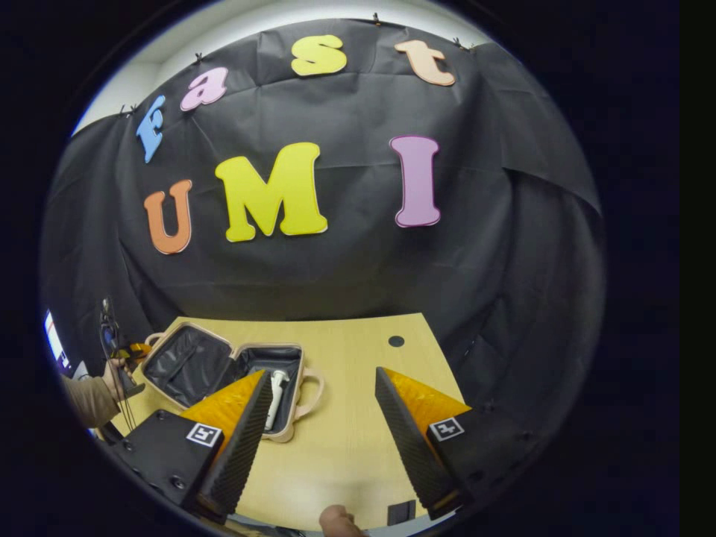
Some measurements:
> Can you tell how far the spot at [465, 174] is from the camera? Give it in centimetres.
74.6 cm
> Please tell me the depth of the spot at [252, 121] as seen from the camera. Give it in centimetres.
62.4 cm
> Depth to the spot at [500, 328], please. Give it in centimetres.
97.6 cm
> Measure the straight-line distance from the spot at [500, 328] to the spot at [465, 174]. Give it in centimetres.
76.3 cm
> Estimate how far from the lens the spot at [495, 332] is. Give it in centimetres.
100.3 cm
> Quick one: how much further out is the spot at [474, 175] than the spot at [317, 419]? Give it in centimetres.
25.2 cm
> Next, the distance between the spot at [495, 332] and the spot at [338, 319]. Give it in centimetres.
75.4 cm
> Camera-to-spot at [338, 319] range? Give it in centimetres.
91.9 cm
